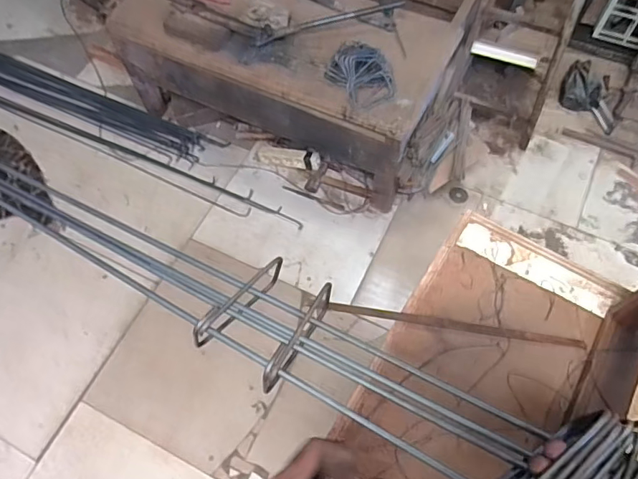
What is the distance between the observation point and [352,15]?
4.980ft

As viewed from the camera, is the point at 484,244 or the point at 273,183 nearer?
the point at 484,244

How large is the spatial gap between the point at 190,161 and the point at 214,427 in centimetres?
98.3

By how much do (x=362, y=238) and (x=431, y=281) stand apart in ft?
3.394

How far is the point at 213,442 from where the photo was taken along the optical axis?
4.674 ft

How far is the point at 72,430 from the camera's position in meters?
1.444

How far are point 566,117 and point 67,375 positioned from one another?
1.977 meters

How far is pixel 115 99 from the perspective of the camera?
211.0 cm

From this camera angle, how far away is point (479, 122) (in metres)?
1.969

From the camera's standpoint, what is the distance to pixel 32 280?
1.650 m

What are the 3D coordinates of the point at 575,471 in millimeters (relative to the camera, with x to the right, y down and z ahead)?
(185, 167, 350)

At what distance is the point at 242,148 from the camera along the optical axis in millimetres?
1879

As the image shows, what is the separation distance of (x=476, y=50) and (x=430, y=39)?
0.254 metres

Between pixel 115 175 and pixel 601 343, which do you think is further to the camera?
pixel 115 175

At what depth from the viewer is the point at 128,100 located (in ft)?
6.924

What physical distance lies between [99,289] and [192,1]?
1.008 meters

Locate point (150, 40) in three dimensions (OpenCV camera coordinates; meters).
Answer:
(-0.558, -0.657, 1.610)

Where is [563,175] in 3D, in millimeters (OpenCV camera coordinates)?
(899, -236, 1790)

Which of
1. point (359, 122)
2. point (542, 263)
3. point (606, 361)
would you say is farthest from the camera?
point (359, 122)

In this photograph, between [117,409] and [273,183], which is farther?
[273,183]

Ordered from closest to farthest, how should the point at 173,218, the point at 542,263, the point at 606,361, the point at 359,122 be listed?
the point at 606,361 → the point at 542,263 → the point at 359,122 → the point at 173,218

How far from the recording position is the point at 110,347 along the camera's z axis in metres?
1.566

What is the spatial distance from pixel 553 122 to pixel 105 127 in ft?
5.869
